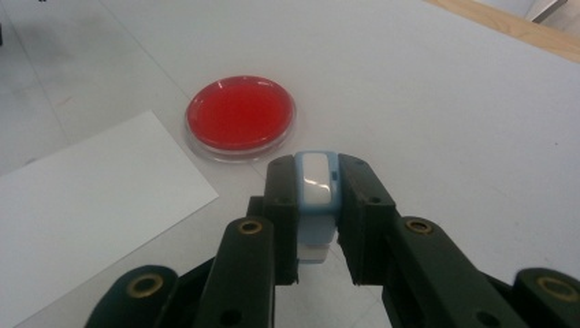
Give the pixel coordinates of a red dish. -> <241, 116>
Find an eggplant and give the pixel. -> Not visible.
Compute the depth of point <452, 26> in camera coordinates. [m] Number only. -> 0.315
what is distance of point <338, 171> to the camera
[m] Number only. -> 0.095
